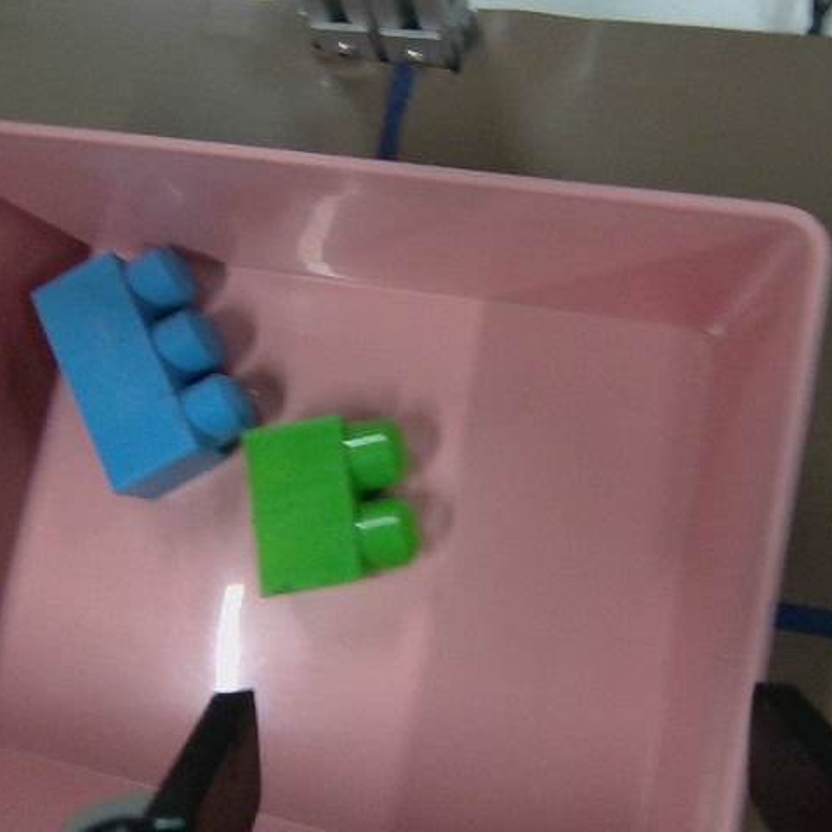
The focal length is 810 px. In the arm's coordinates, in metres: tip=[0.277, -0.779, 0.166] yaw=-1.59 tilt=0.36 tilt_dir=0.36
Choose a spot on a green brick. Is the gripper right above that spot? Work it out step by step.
Green brick: pixel (322, 532)
Where the gripper would land: (531, 653)
Gap right in the picture ≈ -0.073 m
Gap up in the picture ≈ 0.047 m
Picture right, in the arm's axes = (cos(yaw), sin(yaw)) = (cos(-1.59), sin(-1.59)) = (-0.019, -1.000)
Picture up, in the arm's axes = (-sin(yaw), cos(yaw)) = (1.000, -0.019)
Move = gap right × picture right + gap up × picture up = -0.073 × (-0.019, -1.000) + 0.047 × (1.000, -0.019) = (0.048, 0.072) m
New position = tip + move = (0.277, -0.779) + (0.048, 0.072) = (0.325, -0.707) m
Distance to move = √(0.048² + 0.072²) = 0.087 m
Lined up (within 0.02 m)? 0.087 ≥ 0.02, so no
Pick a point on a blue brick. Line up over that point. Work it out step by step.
Blue brick: pixel (141, 358)
Where the gripper would land: (531, 653)
Gap right in the picture ≈ -0.147 m
Gap up in the picture ≈ 0.117 m
Picture right, in the arm's axes = (cos(yaw), sin(yaw)) = (cos(-1.59), sin(-1.59)) = (-0.019, -1.000)
Picture up, in the arm's axes = (-sin(yaw), cos(yaw)) = (1.000, -0.019)
Move = gap right × picture right + gap up × picture up = -0.147 × (-0.019, -1.000) + 0.117 × (1.000, -0.019) = (0.120, 0.145) m
New position = tip + move = (0.277, -0.779) + (0.120, 0.145) = (0.397, -0.634) m
Distance to move = √(0.120² + 0.145²) = 0.188 m
Already lined up (within 0.02 m)? 0.188 ≥ 0.02, so no
